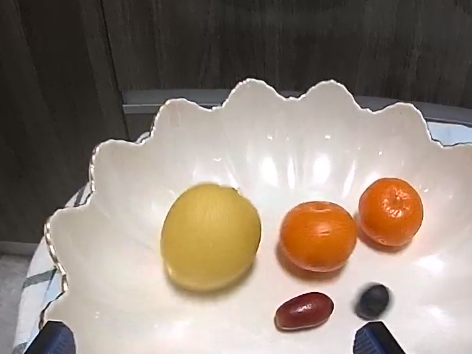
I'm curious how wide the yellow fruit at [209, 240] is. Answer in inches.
about 2.0 inches

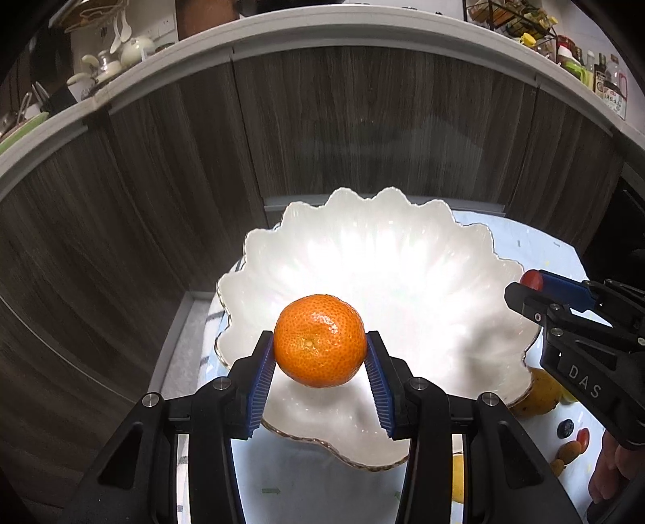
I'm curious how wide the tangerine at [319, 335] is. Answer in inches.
about 1.6 inches

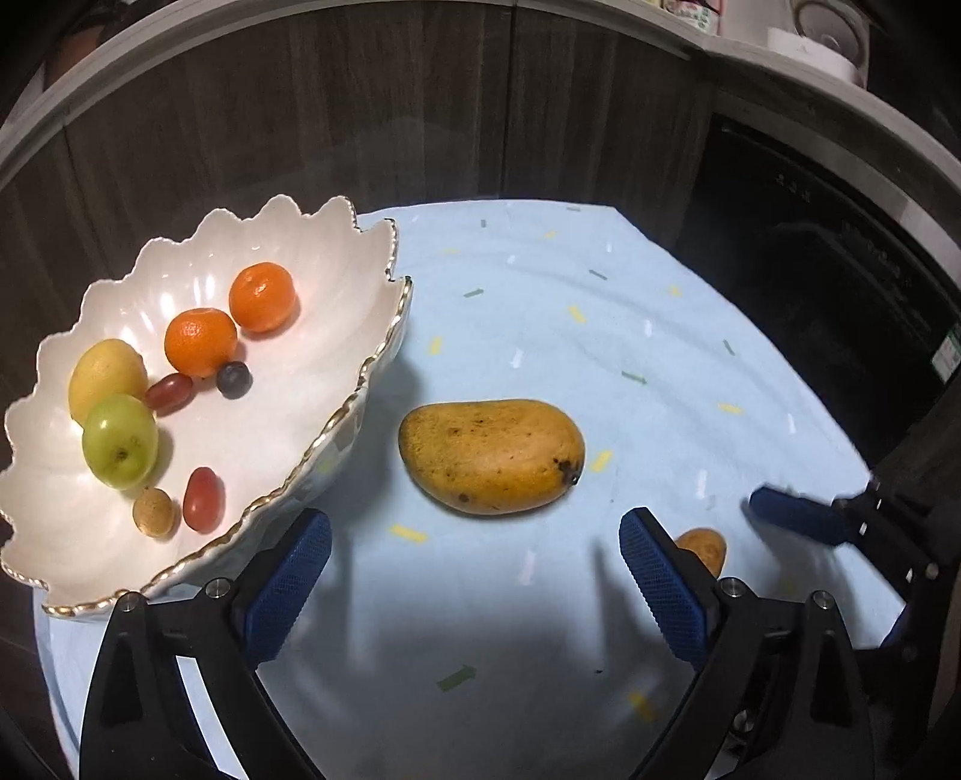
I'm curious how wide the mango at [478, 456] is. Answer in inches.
about 1.8 inches

